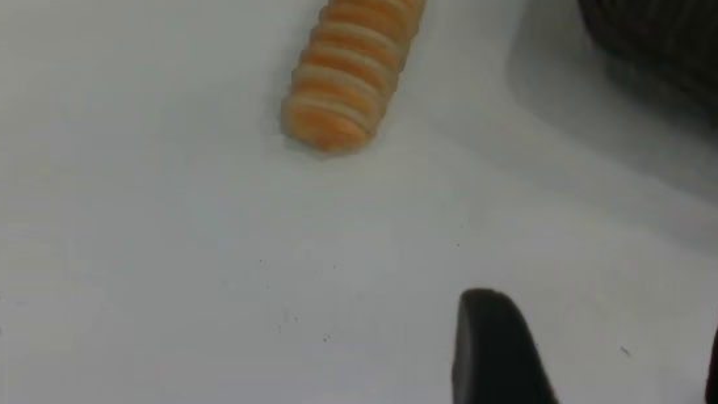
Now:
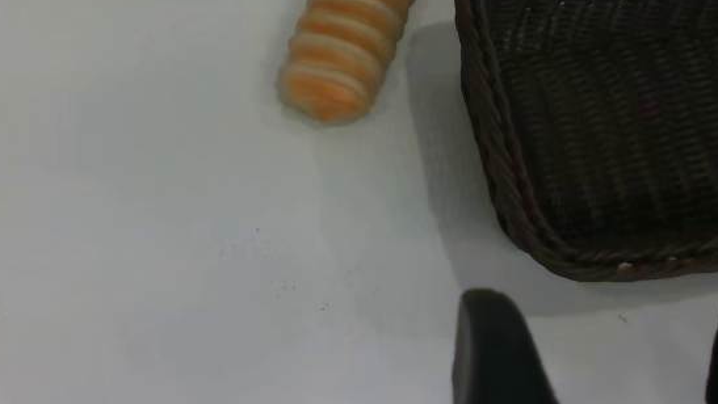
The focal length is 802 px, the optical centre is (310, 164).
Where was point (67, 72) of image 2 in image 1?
[72, 103]
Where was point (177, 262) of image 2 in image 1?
[180, 293]
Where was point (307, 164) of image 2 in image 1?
[310, 195]
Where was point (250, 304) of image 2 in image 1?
[252, 335]
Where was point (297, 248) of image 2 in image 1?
[299, 279]
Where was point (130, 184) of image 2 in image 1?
[134, 214]
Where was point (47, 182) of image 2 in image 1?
[51, 212]
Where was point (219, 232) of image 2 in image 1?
[222, 262]
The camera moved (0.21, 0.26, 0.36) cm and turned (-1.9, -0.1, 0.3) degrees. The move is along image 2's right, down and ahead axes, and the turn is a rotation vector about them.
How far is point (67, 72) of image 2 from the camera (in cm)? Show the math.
Match in image 1: (72, 103)
Lens distortion: small
Without the rotation = (72, 103) rotated by (1.9, 0.1, -0.3) degrees = (72, 77)
Shift in x = 72 − 67 = 5 px, too small to triangulate
Depth ≈ 51.4 cm
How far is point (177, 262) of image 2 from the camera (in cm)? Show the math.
Match in image 1: (180, 293)
Lens distortion: small
Without the rotation = (180, 293) rotated by (1.9, 0.1, -0.3) degrees = (183, 266)
Shift in x = 183 − 177 = 6 px, too small to triangulate
Depth ≈ 47.4 cm
